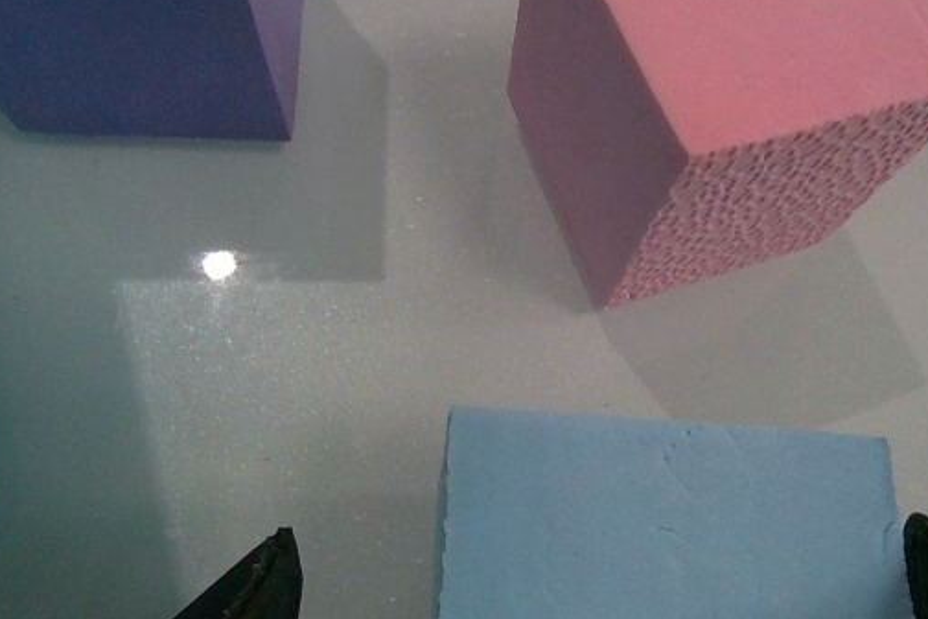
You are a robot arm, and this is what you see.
Prompt: Should you shift left or right to be lined up with the blue block at (674, 605)? Format: JSON
Response: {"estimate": "right"}

Prompt: How far back from the lens is the blue block at (674, 605)? Use centimetres. Format: JSON
Response: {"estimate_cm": 8.8}

